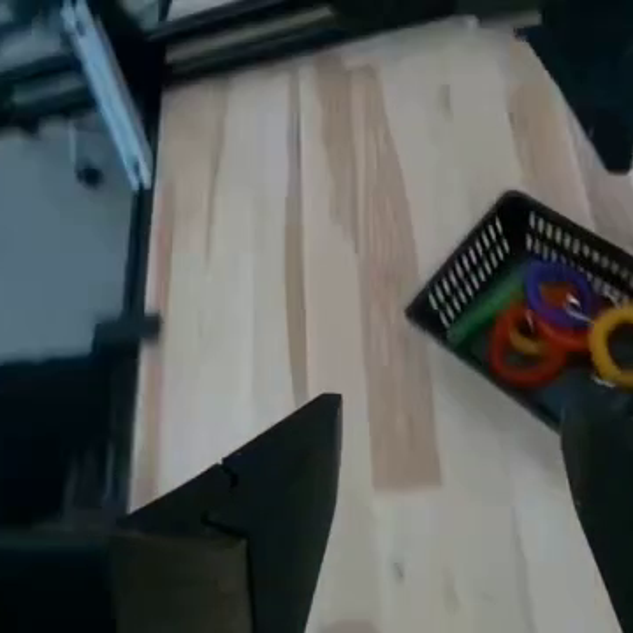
How far is the basket @ [565, 334] from where the fingertips are in centimetres? Number only.
26.4
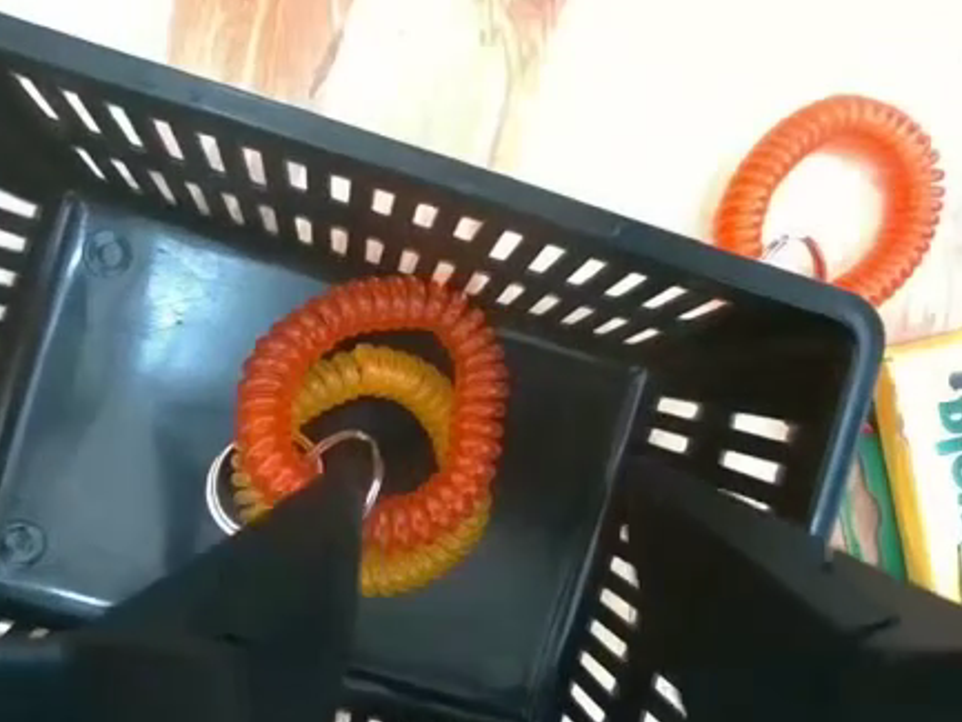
How far is the black slotted basket @ [387, 158] from where the fingertips are in centimetres? Number only.
5.2
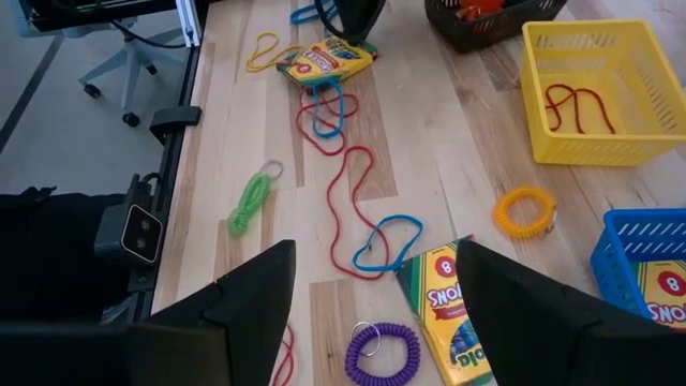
How far is the yellow-and-green crayon box @ [325, 59] from where the fingertips are in centimetres? Number only.
37.3
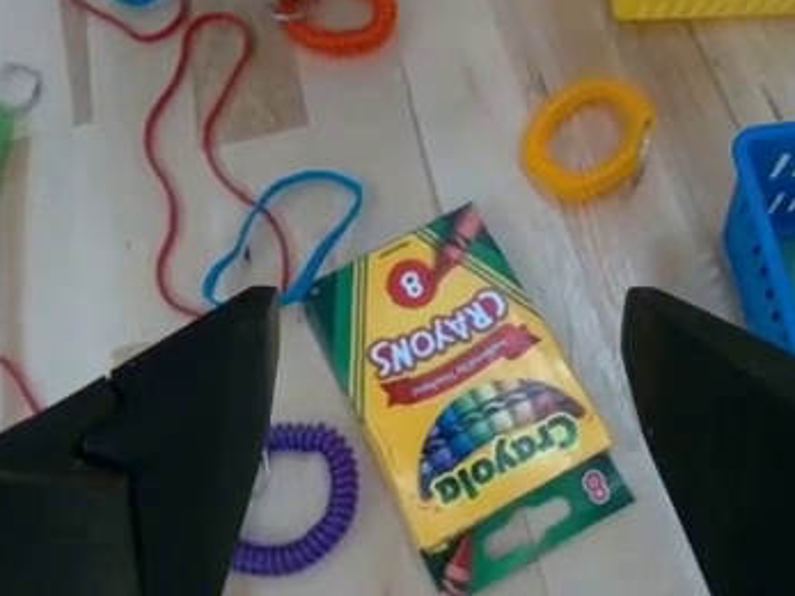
How far is the coil @ [344, 8] from where the fingertips are in centimetres? Number only.
24.4
